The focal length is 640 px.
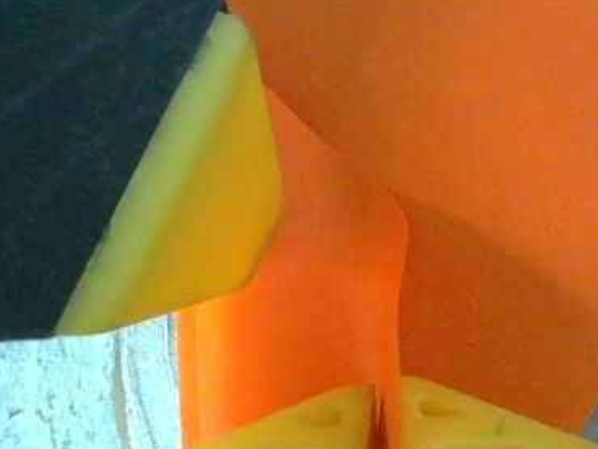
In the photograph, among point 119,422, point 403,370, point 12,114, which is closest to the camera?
point 12,114

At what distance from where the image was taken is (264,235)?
0.307 feet

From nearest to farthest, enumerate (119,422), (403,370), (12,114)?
(12,114) → (403,370) → (119,422)

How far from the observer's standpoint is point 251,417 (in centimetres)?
10.6

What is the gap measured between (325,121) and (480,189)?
3.1cm

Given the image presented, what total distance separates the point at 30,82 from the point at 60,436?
0.291 feet

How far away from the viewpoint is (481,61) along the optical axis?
0.100 meters

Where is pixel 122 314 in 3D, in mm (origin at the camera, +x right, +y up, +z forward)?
(-17, -9, 65)

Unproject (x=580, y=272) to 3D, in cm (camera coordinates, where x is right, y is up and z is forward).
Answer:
(4.1, -0.7, 8.8)

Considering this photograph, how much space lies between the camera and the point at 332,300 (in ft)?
0.338

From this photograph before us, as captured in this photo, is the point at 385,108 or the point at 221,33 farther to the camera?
the point at 385,108

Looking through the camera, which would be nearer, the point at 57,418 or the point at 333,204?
the point at 333,204

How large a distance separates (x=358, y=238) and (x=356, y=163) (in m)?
0.013

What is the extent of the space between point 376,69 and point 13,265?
0.071 m

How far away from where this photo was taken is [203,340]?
11.4 centimetres

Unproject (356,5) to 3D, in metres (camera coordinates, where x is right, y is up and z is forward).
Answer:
(0.011, 0.040, 0.114)

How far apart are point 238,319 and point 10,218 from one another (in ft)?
0.189

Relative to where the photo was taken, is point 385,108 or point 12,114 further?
point 385,108

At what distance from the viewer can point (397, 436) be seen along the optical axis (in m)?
0.074

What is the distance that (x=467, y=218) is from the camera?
97mm

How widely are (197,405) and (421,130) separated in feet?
0.197

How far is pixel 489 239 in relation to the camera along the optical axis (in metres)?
0.094

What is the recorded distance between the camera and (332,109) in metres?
0.111
